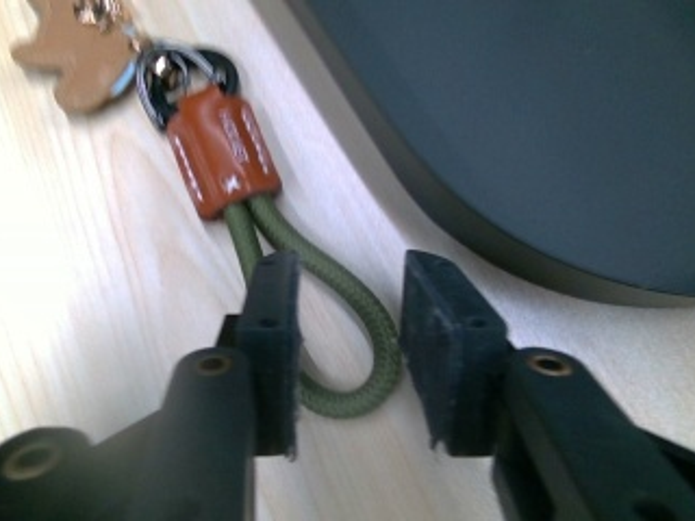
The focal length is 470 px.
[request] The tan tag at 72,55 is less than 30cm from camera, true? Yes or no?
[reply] Yes.
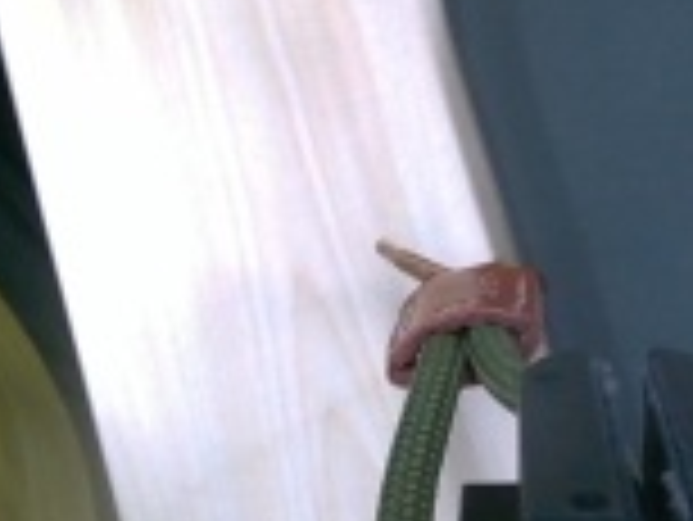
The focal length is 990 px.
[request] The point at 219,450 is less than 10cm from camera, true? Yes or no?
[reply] No.
